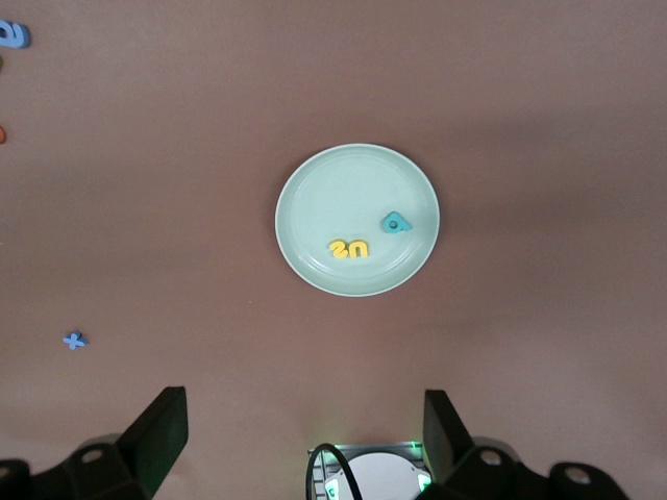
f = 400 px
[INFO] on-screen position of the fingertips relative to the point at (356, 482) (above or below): above
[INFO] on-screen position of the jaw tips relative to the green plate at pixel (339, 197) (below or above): below
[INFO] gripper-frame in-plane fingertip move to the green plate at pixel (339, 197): 1.8 cm right and 8.7 cm up
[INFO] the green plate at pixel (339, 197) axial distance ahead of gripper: 34.5 cm
